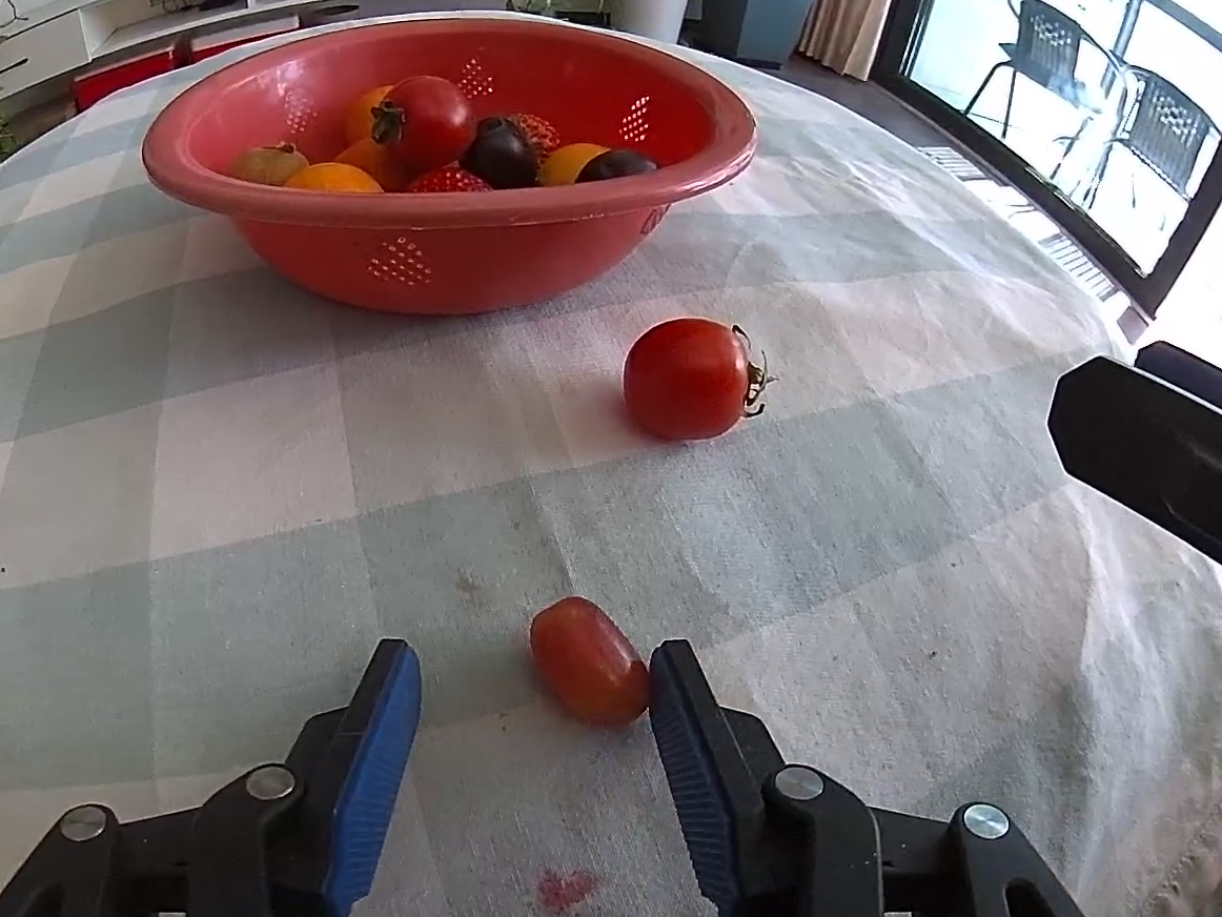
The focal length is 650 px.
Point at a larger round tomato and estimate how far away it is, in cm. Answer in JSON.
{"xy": [687, 379], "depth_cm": 16.0}
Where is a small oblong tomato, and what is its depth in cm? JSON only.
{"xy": [587, 663], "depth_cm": 12.2}
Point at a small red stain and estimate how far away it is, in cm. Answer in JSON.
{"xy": [566, 889], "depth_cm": 10.9}
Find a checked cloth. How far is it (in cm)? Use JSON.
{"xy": [27, 473], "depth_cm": 15.4}
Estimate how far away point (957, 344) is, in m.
0.215
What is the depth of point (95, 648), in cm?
12.7
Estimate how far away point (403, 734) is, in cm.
10.6
